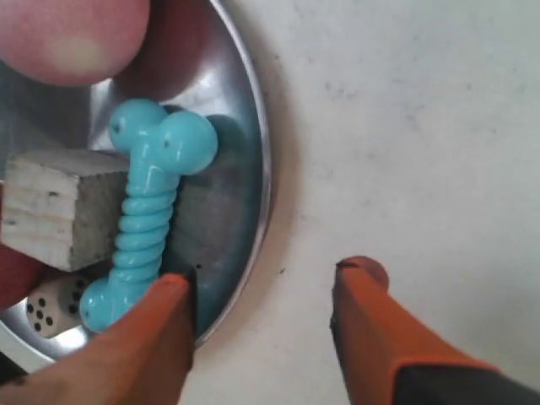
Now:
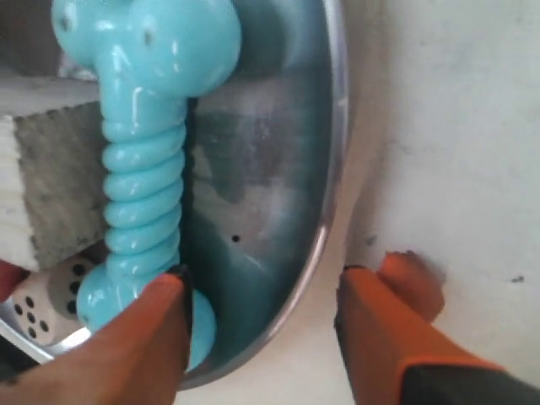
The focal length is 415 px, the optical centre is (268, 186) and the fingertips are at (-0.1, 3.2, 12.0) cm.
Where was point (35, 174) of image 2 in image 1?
[82, 210]
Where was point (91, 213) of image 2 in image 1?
[106, 240]
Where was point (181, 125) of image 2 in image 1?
[174, 190]
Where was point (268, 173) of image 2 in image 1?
[223, 224]
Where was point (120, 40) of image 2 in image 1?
[148, 142]
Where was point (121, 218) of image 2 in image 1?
[127, 243]
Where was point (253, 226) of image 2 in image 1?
[210, 258]
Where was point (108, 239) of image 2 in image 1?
[114, 257]
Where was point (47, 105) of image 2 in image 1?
[96, 171]
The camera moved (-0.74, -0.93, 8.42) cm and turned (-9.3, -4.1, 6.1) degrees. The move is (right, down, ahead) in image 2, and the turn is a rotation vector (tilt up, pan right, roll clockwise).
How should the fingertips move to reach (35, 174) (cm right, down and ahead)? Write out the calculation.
In image 1: (82, 210)
Lens distortion: small
Corrected for the turn = (82, 210) rotated by (9.3, 4.1, -6.1) degrees = (117, 160)
Parallax in x = 117 − 35 = 82 px
Pixels from centre = 117 − 268 = -151 px
Depth = (focal length × move right − pixels from centre × move ahead) ÷ parallax = (415 × (-0.74) − (-151) × 8.42) ÷ 82 = (-307.1 − (-1271.42)) ÷ 82 = 964.32 ÷ 82 = 11.8 cm
Right of the camera = (x − centre x) × depth ÷ focal length = (35 − 268) × 11.8 ÷ 415 = -6.6 cm
Down from the camera = (y − centre y) × depth ÷ focal length = (174 − 186) × 11.8 ÷ 415 = -0.3 cm
From the fingertips = (right, down, depth) − fingertips = (-6.6, -0.3, 11.8) − (-0.1, 3.2, 12.0) = (-6.5, -3.5, -0.2) cm
Between the fingers? no
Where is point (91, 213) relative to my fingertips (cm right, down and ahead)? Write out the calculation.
In image 1: (106, 240)
Lens distortion: small
Corrected for the turn = (106, 240) rotated by (9.3, 4.1, -6.1) degrees = (144, 187)
Parallax in x = 144 − 91 = 53 px
Pixels from centre = 144 − 268 = -124 px
Depth = (focal length × move right − pixels from centre × move ahead) ÷ parallax = (415 × (-0.74) − (-124) × 8.42) ÷ 53 = (-307.1 − (-1044.08)) ÷ 53 = 736.98 ÷ 53 = 13.9 cm
Right of the camera = (x − centre x) × depth ÷ focal length = (91 − 268) × 13.9 ÷ 415 = -5.9 cm
Down from the camera = (y − centre y) × depth ÷ focal length = (213 − 186) × 13.9 ÷ 415 = 0.9 cm
From the fingertips = (right, down, depth) − fingertips = (-5.9, 0.9, 13.9) − (-0.1, 3.2, 12.0) = (-5.8, -2.3, 1.9) cm
Between the fingers? no
